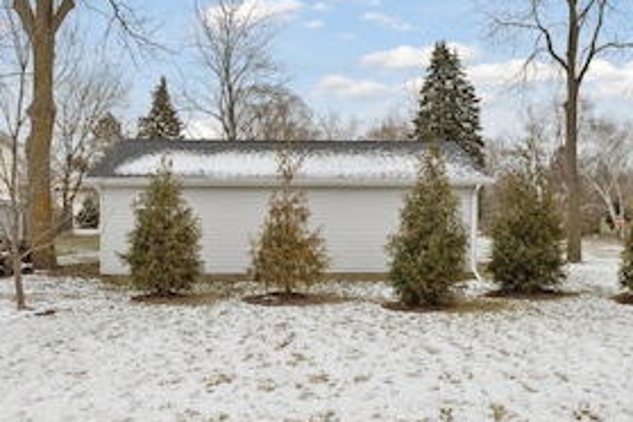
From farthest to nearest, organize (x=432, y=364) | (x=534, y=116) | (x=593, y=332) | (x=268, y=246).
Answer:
(x=534, y=116), (x=268, y=246), (x=593, y=332), (x=432, y=364)

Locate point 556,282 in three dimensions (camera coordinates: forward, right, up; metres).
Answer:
(11.55, 4.48, -1.36)

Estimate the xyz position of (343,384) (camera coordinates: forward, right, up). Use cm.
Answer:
(577, 26, -165)

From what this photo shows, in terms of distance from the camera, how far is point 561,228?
11775 mm

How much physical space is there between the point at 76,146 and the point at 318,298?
11.4 meters

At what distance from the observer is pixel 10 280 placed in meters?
13.0

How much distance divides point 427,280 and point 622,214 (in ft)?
98.8

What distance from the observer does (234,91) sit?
29.2 m

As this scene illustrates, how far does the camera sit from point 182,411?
5048 millimetres

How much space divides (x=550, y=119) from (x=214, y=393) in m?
35.6

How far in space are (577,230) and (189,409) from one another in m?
16.3

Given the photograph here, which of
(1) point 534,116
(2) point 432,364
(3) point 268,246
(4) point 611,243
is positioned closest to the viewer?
(2) point 432,364

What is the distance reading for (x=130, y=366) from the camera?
6.34 meters

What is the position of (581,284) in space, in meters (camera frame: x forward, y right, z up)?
(13.18, 5.64, -1.60)

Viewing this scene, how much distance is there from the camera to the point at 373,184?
13906 millimetres

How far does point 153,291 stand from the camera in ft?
35.0

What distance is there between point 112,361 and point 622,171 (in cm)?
4247

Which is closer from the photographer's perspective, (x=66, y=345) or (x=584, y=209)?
(x=66, y=345)

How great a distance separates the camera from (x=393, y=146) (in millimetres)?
16022

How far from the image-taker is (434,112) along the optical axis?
32621 millimetres

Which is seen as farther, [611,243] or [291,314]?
[611,243]

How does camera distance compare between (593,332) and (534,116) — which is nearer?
(593,332)

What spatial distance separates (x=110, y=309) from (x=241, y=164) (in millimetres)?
5751
